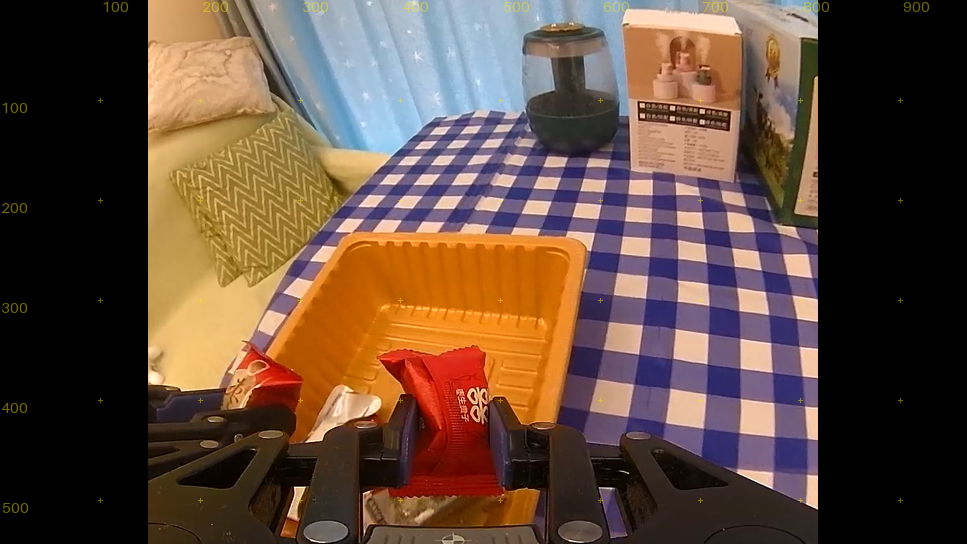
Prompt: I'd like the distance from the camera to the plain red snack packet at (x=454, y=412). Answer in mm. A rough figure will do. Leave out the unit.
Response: 132

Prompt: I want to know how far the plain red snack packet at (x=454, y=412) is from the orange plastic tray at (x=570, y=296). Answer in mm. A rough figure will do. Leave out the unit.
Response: 169

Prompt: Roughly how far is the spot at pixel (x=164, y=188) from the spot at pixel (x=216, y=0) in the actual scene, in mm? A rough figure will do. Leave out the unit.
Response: 756

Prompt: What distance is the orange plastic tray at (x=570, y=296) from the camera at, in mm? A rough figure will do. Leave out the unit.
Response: 285

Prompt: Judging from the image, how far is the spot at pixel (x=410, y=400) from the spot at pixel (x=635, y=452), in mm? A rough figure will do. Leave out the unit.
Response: 75

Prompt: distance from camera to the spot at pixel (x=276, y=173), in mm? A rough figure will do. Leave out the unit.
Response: 1083

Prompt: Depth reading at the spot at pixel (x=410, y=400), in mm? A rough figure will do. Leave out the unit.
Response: 132

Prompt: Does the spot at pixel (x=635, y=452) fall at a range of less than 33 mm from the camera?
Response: No.

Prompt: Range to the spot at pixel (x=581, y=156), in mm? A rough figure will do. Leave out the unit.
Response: 549

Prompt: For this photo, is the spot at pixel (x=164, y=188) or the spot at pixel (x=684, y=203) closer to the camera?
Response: spot at pixel (x=684, y=203)

